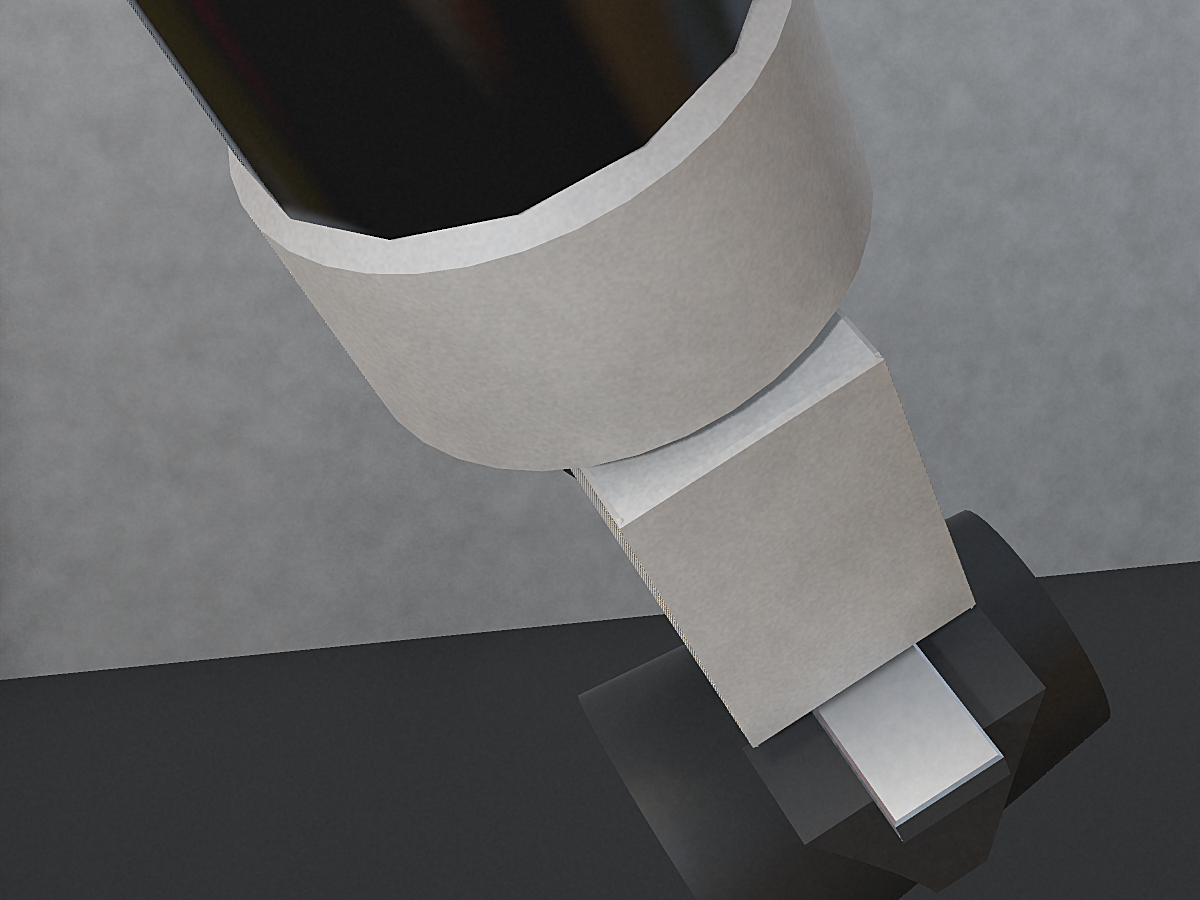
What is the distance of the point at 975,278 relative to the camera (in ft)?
9.906

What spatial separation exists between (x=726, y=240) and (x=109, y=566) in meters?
2.705

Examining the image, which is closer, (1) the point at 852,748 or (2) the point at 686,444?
(2) the point at 686,444

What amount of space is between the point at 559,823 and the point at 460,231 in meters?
2.330

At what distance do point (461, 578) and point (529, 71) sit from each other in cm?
279.5

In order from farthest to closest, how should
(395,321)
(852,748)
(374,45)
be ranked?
(852,748) → (395,321) → (374,45)

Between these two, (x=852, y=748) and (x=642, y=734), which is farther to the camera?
(x=642, y=734)

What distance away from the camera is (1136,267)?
10.148ft

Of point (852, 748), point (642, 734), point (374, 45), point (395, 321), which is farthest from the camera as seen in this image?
point (642, 734)

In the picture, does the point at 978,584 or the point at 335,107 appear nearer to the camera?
the point at 335,107

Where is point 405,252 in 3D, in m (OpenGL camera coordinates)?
(-0.021, 0.021, -0.198)

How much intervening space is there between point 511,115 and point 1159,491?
3.237 m

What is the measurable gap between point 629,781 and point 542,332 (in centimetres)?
13.2

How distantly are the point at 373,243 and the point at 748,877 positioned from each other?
0.504ft

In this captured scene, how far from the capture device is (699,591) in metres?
0.234

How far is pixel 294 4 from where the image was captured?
0.567 ft

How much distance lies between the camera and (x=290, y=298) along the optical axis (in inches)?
107.33

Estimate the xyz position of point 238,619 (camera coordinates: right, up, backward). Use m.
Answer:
(-0.562, -0.263, -2.879)

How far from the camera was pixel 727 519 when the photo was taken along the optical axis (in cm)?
22.8

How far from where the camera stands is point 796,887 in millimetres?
313

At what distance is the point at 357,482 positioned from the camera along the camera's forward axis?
285.4cm

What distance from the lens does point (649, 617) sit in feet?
10.060

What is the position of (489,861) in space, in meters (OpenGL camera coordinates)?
(-0.142, -0.528, -2.378)
